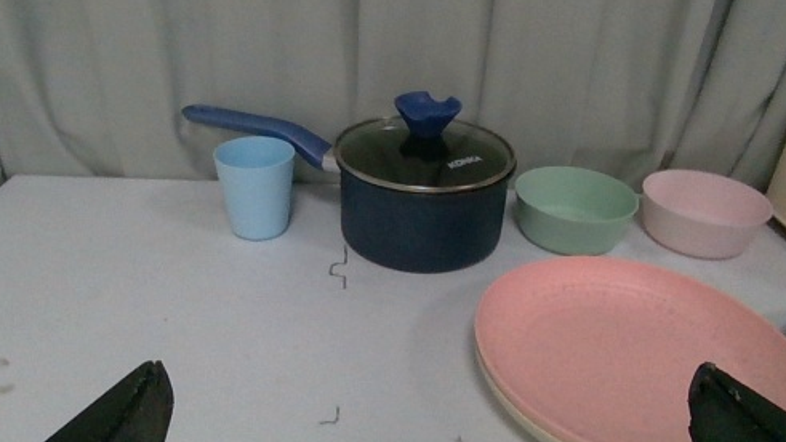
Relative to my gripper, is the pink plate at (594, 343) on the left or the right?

Right, I think.

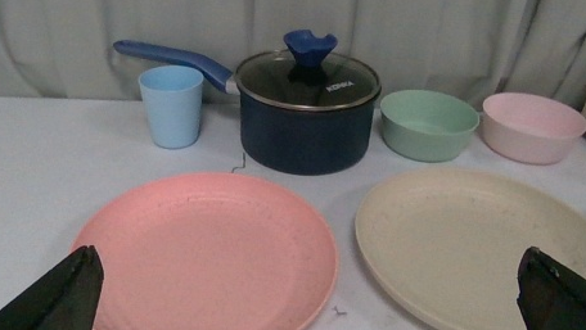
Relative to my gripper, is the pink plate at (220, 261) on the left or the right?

Left, I think.

